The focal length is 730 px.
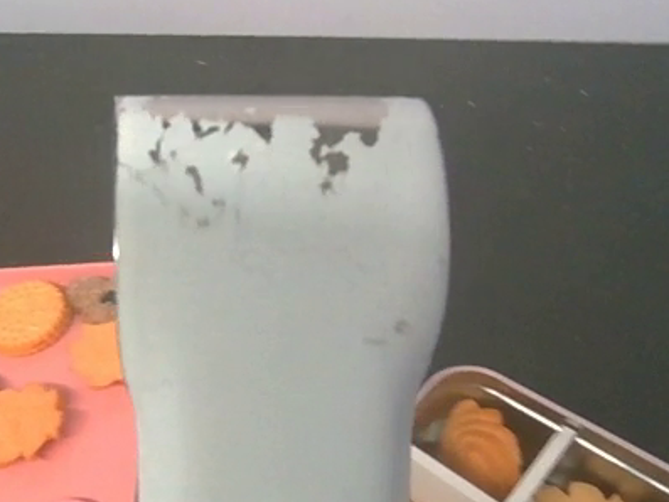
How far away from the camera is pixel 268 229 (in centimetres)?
5.4

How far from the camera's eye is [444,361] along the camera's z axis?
1.140ft

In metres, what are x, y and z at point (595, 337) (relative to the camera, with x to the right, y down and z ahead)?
(0.121, 0.041, 0.353)

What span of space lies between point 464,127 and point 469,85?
0.05 metres

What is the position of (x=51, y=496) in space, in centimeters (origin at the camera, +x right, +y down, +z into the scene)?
(-12.3, 10.7, 30.1)

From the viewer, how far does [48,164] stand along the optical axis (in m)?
0.48

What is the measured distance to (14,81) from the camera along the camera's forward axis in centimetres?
56.3

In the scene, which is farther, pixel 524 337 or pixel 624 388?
pixel 524 337

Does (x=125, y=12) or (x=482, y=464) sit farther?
(x=125, y=12)

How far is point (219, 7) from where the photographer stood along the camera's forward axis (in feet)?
2.03

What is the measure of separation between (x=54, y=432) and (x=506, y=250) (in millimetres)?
245

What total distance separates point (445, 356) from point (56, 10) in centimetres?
49.9

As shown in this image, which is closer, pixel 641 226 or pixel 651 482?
pixel 651 482

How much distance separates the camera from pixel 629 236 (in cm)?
40.1

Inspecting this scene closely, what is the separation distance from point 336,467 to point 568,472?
0.24 meters

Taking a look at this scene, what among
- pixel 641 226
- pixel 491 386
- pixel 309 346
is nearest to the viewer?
pixel 309 346

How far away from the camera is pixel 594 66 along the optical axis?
20.58 inches

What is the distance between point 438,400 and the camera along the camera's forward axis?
0.28 meters

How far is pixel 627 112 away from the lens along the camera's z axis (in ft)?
1.58

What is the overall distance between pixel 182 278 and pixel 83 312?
1.096 feet

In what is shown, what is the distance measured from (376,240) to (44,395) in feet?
1.02

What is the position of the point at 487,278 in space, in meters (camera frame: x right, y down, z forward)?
(0.078, 0.015, 0.384)

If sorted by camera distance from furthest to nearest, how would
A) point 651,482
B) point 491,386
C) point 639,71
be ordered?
point 639,71 > point 491,386 > point 651,482
